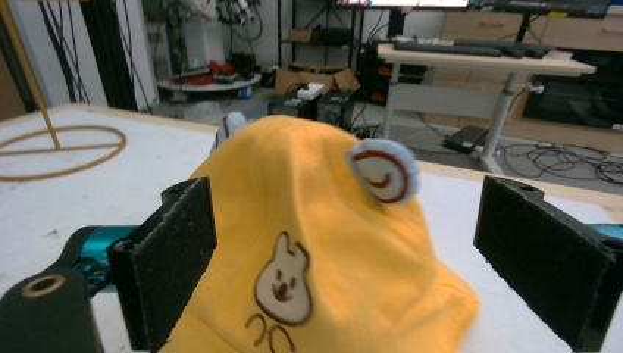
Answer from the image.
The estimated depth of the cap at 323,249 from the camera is 160 millimeters.
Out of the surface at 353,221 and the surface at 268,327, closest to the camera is the surface at 268,327.
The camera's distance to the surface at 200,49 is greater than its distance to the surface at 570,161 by 806 millimeters.
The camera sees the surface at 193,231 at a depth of 83 millimeters.
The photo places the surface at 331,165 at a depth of 178 millimeters.
